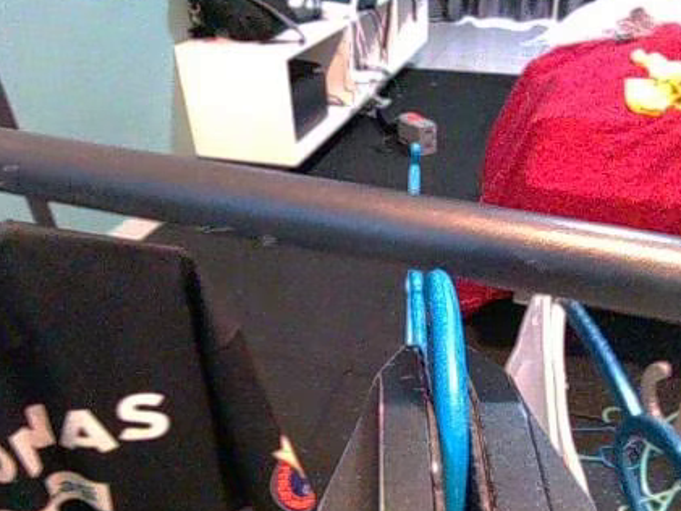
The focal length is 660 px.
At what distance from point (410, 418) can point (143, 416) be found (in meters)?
0.352

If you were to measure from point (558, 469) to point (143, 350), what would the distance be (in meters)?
0.347

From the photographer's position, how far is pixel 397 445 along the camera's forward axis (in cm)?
7.6

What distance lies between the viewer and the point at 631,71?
132.7 centimetres

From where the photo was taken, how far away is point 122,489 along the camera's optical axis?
1.345 feet

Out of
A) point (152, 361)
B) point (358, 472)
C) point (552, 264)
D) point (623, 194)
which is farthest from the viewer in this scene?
point (623, 194)

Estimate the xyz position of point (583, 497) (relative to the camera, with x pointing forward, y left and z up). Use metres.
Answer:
(0.072, -0.028, -0.028)

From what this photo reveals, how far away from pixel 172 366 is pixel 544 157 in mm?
995

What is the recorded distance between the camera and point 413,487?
71 millimetres

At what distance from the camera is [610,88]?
130.0 cm

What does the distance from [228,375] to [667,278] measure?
0.346 meters

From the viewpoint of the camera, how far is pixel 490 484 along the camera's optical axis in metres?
0.072

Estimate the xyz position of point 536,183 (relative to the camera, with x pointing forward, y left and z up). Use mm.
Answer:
(1215, -371, 137)

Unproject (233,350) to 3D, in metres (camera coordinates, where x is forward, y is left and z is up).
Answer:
(0.425, 0.069, -0.061)

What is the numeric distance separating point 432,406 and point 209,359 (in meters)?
0.353

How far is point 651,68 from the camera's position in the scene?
4.278ft

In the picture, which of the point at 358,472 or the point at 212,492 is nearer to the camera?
the point at 358,472

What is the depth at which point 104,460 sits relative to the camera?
399 millimetres

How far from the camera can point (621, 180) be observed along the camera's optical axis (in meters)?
1.154

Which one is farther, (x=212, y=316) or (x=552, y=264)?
(x=212, y=316)

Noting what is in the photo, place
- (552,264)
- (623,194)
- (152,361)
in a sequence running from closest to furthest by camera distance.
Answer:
(552,264), (152,361), (623,194)

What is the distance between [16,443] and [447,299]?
0.356 meters

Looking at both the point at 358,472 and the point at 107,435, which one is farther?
the point at 107,435
